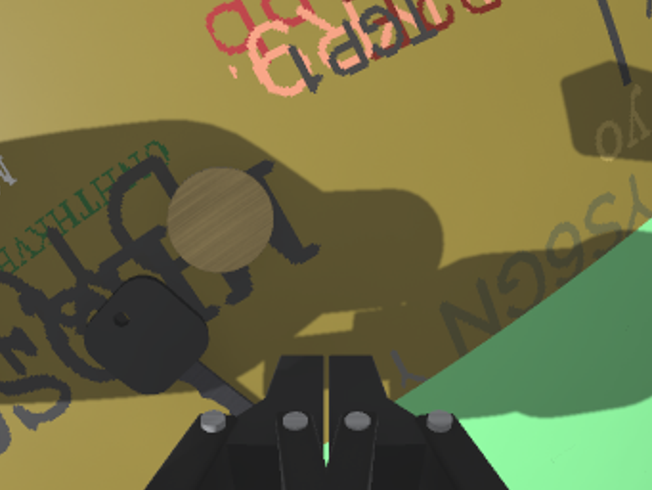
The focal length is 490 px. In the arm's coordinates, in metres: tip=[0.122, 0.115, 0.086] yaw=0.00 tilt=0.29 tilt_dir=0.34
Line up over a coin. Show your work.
Coin: at (220, 219)
Going straight down, the gripper lands at: (304, 342)
Gap right in the image ≈ -0.020 m
Gap up in the image ≈ 0.036 m
Image right, in the arm's axes = (cos(yaw), sin(yaw)) = (cos(0.00), sin(0.00)) = (1.000, 0.000)
Image up, in the arm's axes = (-sin(yaw), cos(yaw)) = (0.000, 1.000)
Move = gap right * image right + gap up * image up = -0.020 * (1.000, 0.000) + 0.036 * (0.000, 1.000) = (-0.020, 0.036) m
Target = tip + move = (0.122, 0.115) + (-0.020, 0.036) = (0.102, 0.151) m
Distance to move = sqrt((-0.020)^2 + 0.036^2) = 0.041 m
Lined up to begin with (within 0.02 m)? 0.041 >= 0.02, so no
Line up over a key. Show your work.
Key: at (155, 343)
Going straight down, the gripper lands at: (304, 342)
Gap right in the image ≈ -0.039 m
Gap up in the image ≈ 0.006 m
Image right, in the arm's axes = (cos(yaw), sin(yaw)) = (cos(0.00), sin(0.00)) = (1.000, 0.000)
Image up, in the arm's axes = (-sin(yaw), cos(yaw)) = (0.000, 1.000)
Move = gap right * image right + gap up * image up = -0.039 * (1.000, 0.000) + 0.006 * (0.000, 1.000) = (-0.039, 0.006) m
Target = tip + move = (0.122, 0.115) + (-0.039, 0.006) = (0.083, 0.121) m
Distance to move = sqrt((-0.039)^2 + 0.006^2) = 0.039 m
Lined up to begin with (within 0.02 m)? 0.039 >= 0.02, so no
